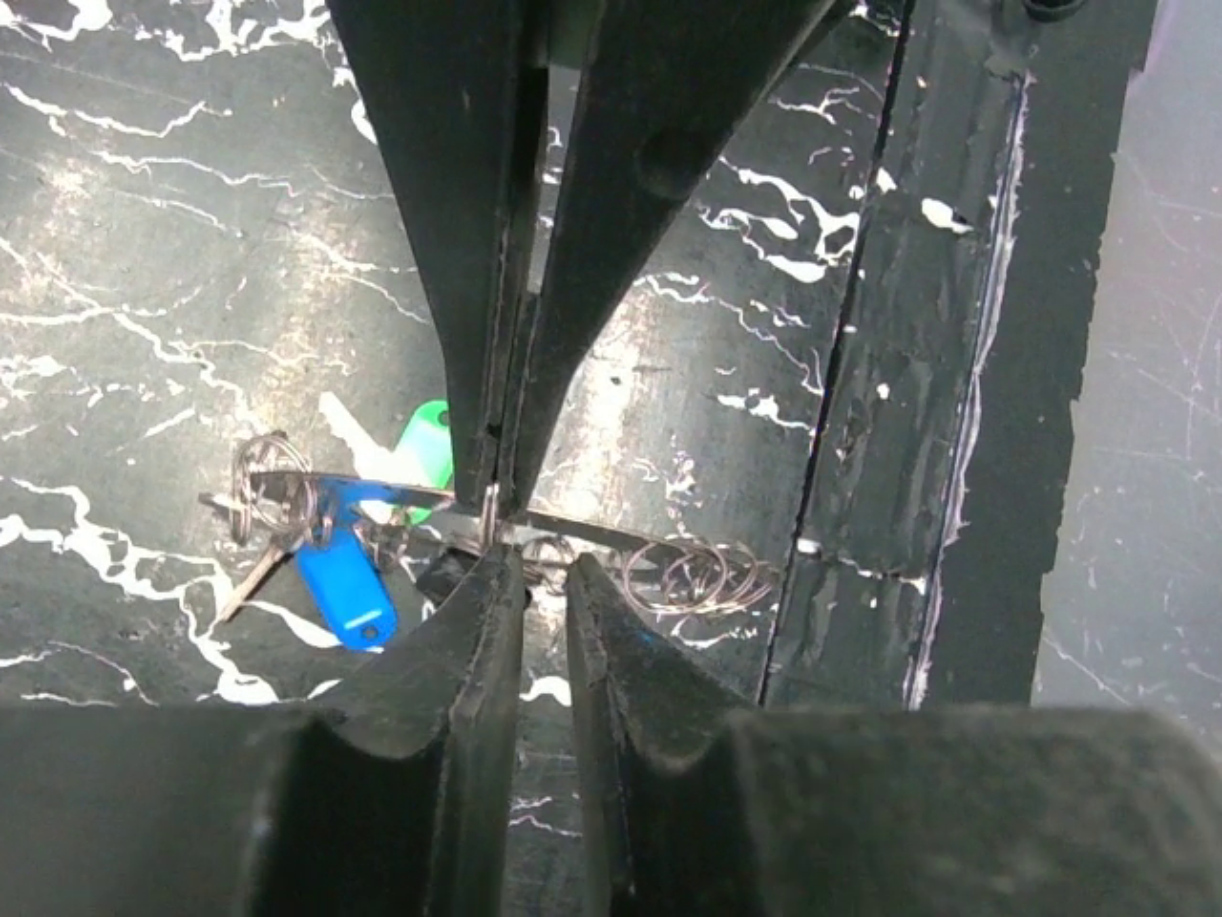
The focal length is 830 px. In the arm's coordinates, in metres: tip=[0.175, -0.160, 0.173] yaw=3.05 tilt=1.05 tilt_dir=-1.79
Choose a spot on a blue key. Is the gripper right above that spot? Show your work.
Blue key: at (335, 568)
Going straight down, the gripper lands at: (446, 580)
Offset right in the picture ≈ -0.039 m
Offset up in the picture ≈ 0.003 m
Picture right, in the arm's axes = (cos(yaw), sin(yaw)) = (cos(3.05), sin(3.05)) = (-0.996, 0.091)
Picture up, in the arm's axes = (-sin(yaw), cos(yaw)) = (-0.091, -0.996)
Move = offset right × picture right + offset up × picture up = -0.039 × (-0.996, 0.091) + 0.003 × (-0.091, -0.996) = (0.039, -0.007) m
Goal = tip + move = (0.175, -0.160) + (0.039, -0.007) = (0.214, -0.167) m
Length of the move = √(0.039² + (-0.007)²) = 0.040 m
Lined up (within 0.02 m)? 0.040 ≥ 0.02, so no
